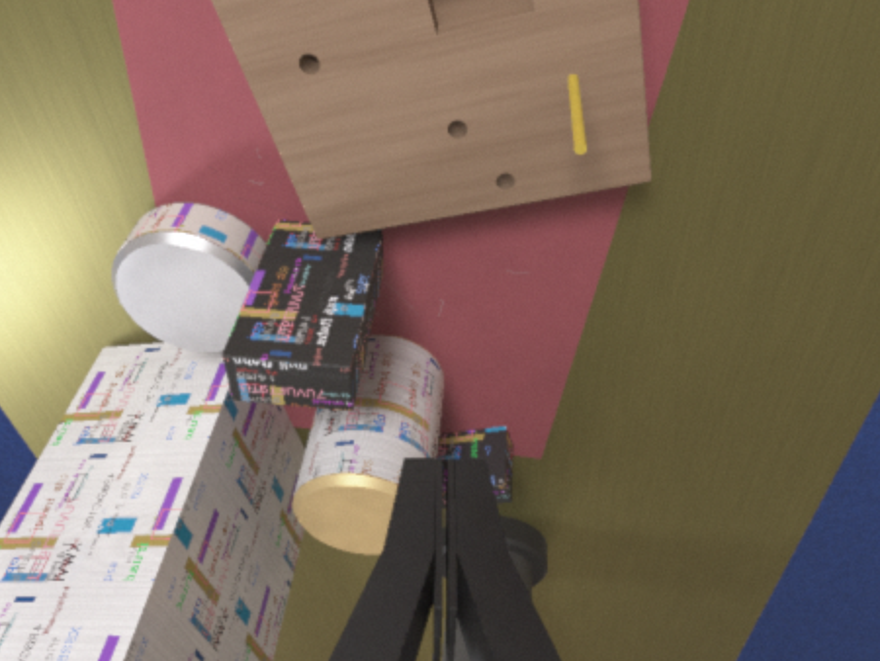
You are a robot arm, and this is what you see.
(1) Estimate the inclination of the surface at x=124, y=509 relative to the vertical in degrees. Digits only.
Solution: 0
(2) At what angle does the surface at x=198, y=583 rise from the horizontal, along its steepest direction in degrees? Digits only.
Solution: 90
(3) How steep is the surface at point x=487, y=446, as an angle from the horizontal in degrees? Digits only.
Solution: 90
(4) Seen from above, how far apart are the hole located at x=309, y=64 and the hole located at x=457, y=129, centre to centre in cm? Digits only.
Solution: 6.9
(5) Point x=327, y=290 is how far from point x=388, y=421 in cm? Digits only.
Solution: 8.4
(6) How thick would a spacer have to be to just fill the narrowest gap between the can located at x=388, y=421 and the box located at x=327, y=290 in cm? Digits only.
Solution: 4.5
